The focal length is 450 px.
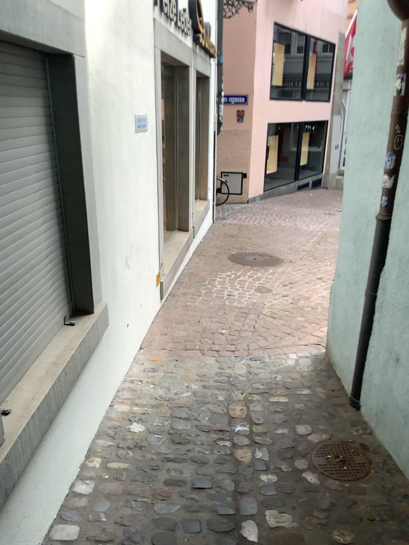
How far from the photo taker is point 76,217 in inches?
82.2

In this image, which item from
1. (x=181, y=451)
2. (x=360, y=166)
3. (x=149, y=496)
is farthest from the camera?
(x=360, y=166)

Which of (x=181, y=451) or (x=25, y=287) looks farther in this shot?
(x=181, y=451)

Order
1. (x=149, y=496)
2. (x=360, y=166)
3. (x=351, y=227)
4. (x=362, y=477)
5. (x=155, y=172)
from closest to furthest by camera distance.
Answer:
1. (x=149, y=496)
2. (x=362, y=477)
3. (x=360, y=166)
4. (x=351, y=227)
5. (x=155, y=172)

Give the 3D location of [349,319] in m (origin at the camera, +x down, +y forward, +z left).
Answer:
(0.33, 2.83, -0.91)

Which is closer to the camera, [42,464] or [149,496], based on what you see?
[42,464]

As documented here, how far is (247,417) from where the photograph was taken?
99.7 inches

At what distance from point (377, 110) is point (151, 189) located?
1784mm

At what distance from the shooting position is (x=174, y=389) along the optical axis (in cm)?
278

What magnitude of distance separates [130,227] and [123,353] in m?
0.79

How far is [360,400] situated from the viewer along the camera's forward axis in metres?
2.56

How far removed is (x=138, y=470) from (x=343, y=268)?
176cm

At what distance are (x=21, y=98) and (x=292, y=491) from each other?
1929mm

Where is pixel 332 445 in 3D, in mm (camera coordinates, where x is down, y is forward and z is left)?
(907, 2301, -654)

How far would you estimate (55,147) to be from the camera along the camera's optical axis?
1.88 metres

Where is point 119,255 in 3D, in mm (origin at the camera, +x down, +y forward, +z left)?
(-63, 2600, 484)

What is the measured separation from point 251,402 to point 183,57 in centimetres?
339

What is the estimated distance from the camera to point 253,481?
6.76 feet

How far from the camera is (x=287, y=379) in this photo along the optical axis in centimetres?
294

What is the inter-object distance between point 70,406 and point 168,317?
2.00 m

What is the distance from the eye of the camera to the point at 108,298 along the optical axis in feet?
8.16

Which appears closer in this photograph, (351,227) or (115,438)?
(115,438)

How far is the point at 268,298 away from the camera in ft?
14.5
